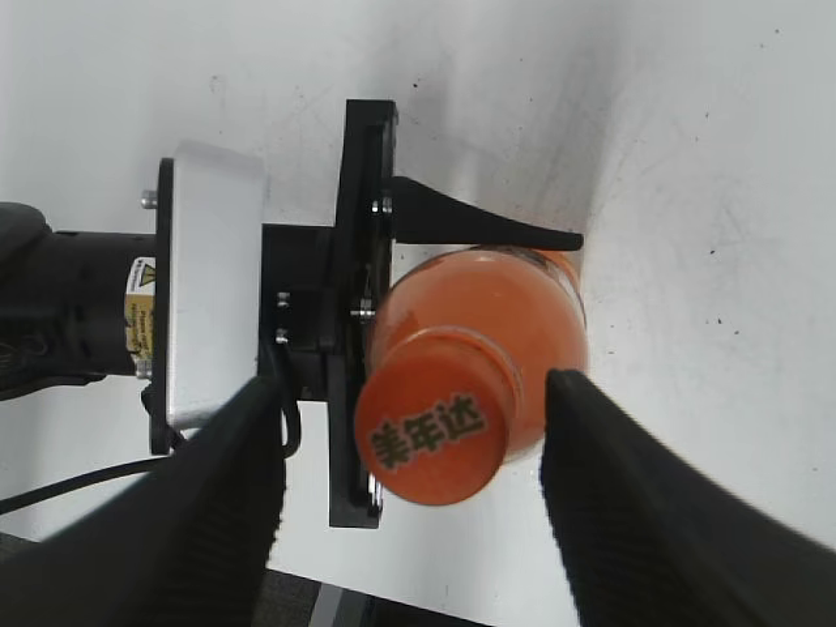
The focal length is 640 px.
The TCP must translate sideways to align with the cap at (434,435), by 0.3 centimetres right.
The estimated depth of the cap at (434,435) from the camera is 11.1 centimetres.
